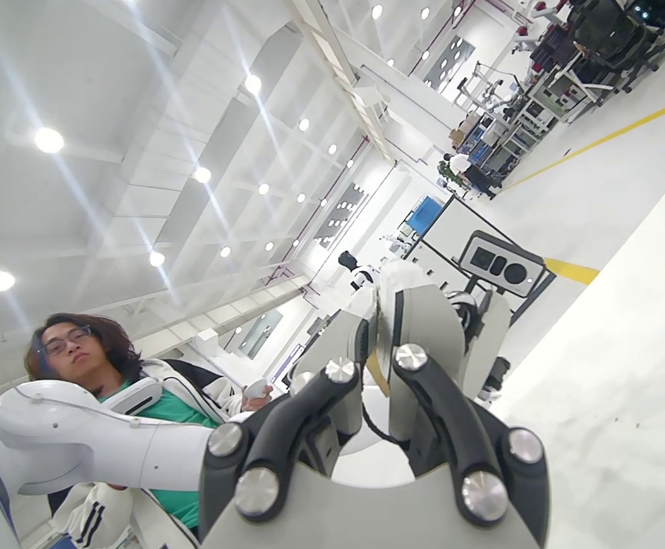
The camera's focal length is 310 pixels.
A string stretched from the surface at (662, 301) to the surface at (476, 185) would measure 597 cm.
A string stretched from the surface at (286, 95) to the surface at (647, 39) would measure 437 cm.
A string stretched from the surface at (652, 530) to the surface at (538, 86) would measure 597 cm.
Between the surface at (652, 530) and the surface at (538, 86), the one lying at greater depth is the surface at (538, 86).
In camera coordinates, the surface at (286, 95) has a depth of 460 cm.
